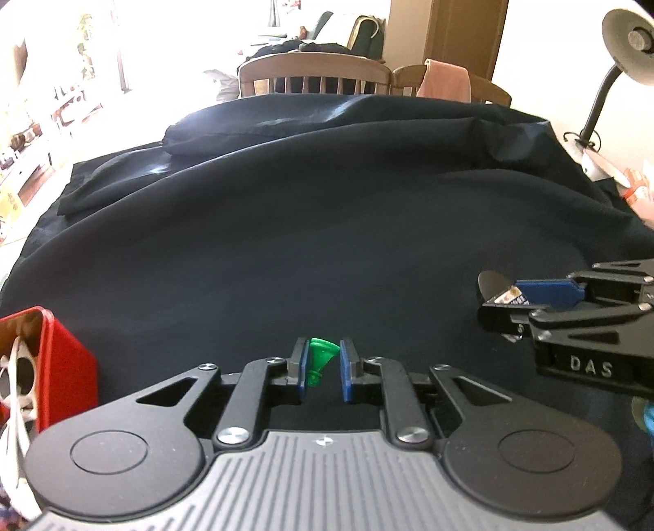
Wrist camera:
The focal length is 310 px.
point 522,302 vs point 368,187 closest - Point 522,302.
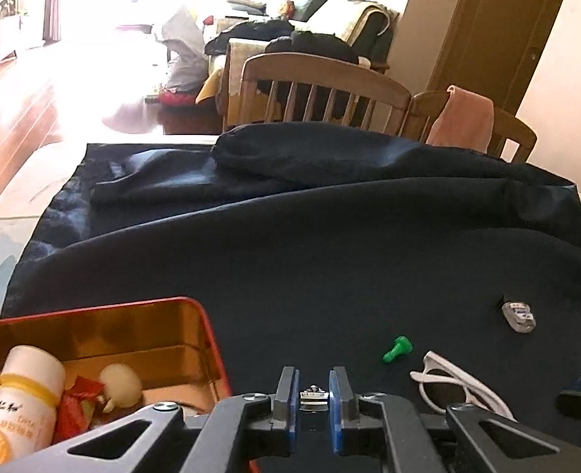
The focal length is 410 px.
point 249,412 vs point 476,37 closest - Point 249,412.
